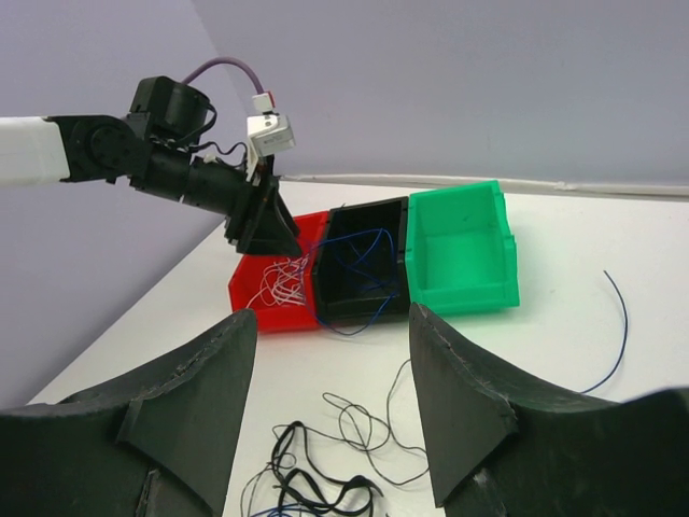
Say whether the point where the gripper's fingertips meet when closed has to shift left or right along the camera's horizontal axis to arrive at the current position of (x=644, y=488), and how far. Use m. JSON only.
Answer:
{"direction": "right", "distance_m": 0.032}

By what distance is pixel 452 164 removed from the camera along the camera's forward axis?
2.463ft

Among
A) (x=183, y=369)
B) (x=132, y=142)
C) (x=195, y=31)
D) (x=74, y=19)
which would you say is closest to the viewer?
(x=183, y=369)

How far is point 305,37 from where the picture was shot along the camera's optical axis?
0.734m

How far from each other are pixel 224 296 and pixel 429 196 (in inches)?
14.13

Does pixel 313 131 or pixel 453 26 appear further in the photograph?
pixel 313 131

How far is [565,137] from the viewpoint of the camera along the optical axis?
61.0 cm

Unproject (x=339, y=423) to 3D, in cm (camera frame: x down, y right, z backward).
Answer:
(17.1, -0.7, -44.7)

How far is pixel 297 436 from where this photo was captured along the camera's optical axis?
17.71 inches

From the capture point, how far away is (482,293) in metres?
0.477

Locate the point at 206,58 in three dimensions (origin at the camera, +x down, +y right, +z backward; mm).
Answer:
(-389, -269, -809)

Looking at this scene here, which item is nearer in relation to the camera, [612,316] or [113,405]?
[113,405]

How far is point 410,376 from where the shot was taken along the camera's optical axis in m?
0.468

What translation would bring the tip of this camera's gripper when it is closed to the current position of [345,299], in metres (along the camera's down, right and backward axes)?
(0.033, 0.003, -0.428)

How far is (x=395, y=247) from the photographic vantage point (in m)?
0.617

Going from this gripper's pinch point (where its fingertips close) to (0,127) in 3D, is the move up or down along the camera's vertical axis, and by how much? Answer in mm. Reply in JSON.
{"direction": "up", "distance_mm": 123}

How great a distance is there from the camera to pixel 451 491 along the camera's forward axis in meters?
0.092

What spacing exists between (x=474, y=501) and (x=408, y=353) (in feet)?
1.395

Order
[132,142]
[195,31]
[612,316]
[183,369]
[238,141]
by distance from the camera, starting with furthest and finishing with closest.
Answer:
[238,141] → [195,31] → [612,316] → [132,142] → [183,369]

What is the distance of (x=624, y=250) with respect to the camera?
51.0 centimetres

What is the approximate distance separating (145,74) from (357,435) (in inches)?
26.75

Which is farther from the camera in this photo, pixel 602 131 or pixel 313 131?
pixel 313 131

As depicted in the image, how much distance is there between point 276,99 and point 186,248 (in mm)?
353

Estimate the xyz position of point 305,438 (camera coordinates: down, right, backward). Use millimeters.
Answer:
(184, -43, -439)

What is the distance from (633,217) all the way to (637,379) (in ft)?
0.823

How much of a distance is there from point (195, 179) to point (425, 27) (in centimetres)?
41.7

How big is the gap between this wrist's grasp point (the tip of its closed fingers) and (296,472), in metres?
0.330
